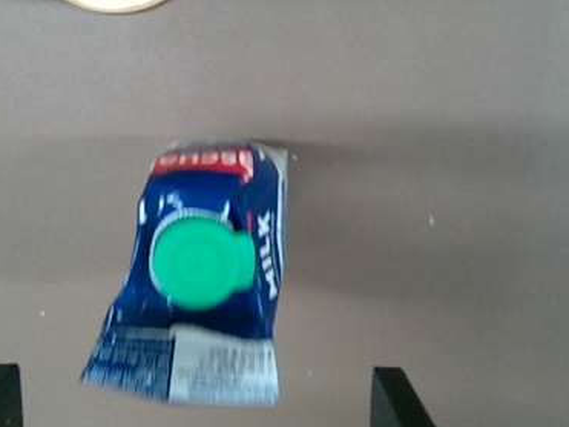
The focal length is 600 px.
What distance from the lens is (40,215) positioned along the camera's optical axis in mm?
396

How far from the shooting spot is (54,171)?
390mm

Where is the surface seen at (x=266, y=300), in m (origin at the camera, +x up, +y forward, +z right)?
(-0.033, 0.234, -0.008)

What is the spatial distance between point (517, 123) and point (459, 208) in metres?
0.065

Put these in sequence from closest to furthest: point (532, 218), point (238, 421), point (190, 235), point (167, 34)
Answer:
point (190, 235)
point (167, 34)
point (532, 218)
point (238, 421)

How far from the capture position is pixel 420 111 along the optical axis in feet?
1.279

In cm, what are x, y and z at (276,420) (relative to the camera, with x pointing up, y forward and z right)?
(-14.8, 43.7, -0.6)

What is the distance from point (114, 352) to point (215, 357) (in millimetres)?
35

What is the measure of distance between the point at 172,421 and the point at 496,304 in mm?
242

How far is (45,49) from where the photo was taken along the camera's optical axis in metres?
0.372

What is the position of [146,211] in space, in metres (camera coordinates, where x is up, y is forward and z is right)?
(0.001, 0.205, -0.048)

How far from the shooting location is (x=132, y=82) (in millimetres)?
378

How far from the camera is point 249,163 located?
0.228m

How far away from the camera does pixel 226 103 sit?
15.12 inches

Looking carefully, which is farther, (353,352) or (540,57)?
(353,352)

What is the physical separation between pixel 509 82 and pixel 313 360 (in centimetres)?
22.7

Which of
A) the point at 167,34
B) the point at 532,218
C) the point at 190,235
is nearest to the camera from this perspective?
the point at 190,235

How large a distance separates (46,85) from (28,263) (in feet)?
0.409

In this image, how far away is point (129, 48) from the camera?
0.374m

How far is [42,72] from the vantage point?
375 millimetres

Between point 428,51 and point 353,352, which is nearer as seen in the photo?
point 428,51

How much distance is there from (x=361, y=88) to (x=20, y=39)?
8.85 inches
